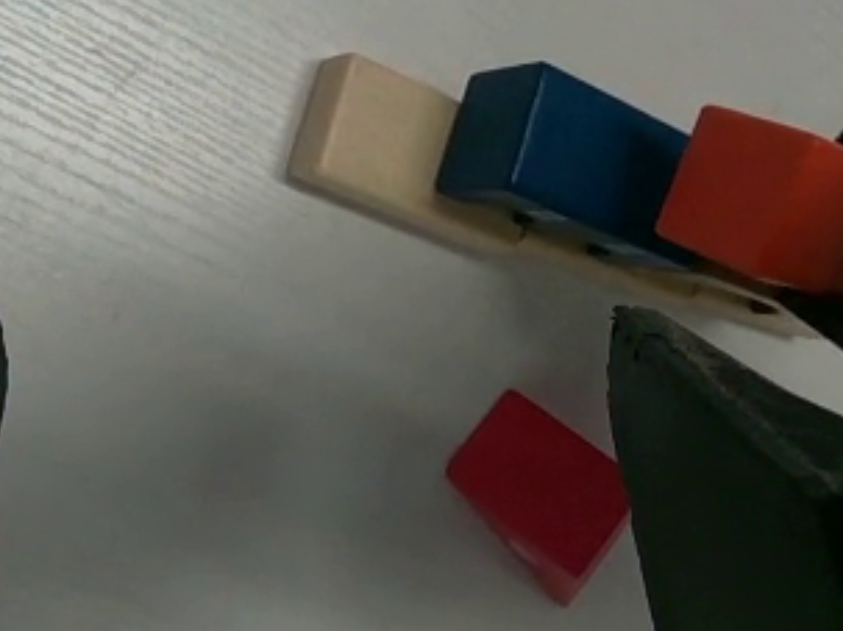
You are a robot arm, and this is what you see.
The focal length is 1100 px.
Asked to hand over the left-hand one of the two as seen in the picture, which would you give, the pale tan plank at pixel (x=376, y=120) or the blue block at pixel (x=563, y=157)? the pale tan plank
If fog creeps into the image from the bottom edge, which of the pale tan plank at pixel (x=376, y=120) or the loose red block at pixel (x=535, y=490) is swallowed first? the loose red block
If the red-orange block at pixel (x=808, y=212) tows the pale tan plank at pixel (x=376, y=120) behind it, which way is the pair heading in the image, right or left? right
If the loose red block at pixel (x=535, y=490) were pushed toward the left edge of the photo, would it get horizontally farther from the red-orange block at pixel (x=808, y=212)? yes
